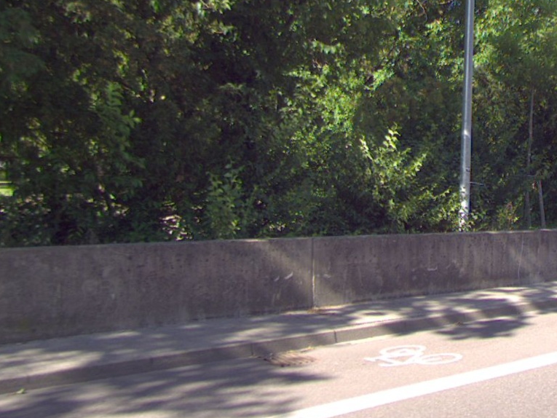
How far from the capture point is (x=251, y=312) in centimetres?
811

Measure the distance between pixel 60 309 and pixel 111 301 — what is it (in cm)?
48

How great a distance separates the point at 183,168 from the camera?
9084 mm

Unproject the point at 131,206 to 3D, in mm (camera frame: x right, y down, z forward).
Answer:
(-1673, -31, 8644)

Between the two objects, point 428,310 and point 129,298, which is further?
point 428,310

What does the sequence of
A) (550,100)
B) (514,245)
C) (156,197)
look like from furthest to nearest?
(550,100), (514,245), (156,197)

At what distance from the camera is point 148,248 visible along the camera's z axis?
7.42m

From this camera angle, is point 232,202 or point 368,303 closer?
point 232,202

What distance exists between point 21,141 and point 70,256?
166 cm

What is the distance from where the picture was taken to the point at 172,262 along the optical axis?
7579 mm

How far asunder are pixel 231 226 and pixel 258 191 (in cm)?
65

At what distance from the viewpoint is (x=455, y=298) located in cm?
929

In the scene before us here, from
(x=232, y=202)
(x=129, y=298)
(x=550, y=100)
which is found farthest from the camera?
(x=550, y=100)

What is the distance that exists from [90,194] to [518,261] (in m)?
6.18

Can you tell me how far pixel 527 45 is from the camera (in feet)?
48.7

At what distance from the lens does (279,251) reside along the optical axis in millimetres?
8267

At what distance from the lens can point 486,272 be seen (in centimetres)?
1024

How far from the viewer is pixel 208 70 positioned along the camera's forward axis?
438 inches

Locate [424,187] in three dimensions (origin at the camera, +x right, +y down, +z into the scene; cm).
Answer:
(232, -32, 1129)

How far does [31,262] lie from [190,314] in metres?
1.67

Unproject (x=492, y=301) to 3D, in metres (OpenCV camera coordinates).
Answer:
(2.78, 1.16, 9.13)

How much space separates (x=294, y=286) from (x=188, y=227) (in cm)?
154

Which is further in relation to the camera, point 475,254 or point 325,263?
point 475,254
